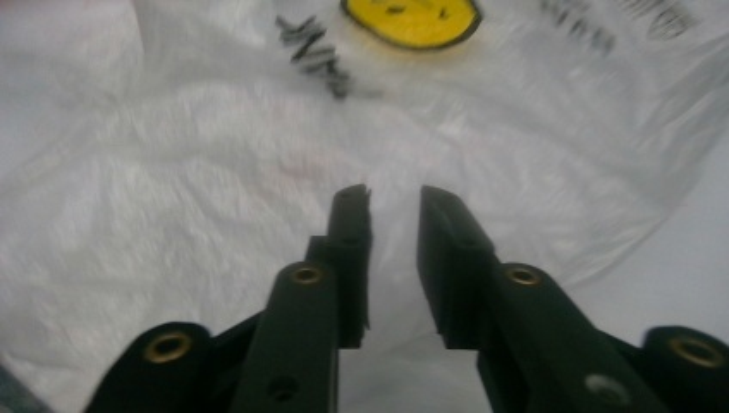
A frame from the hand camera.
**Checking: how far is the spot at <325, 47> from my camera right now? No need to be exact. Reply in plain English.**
The depth is 23 centimetres.

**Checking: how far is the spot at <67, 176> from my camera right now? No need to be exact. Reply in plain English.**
The depth is 17 centimetres.

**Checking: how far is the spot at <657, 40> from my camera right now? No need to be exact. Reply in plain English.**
The depth is 23 centimetres.

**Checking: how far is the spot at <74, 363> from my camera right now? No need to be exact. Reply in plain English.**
The depth is 13 centimetres.

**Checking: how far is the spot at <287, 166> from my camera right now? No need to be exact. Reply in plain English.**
The depth is 18 centimetres.

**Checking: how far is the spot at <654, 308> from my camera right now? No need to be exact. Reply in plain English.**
The depth is 15 centimetres.

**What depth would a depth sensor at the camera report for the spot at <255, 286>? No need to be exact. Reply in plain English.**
It's 15 centimetres away.

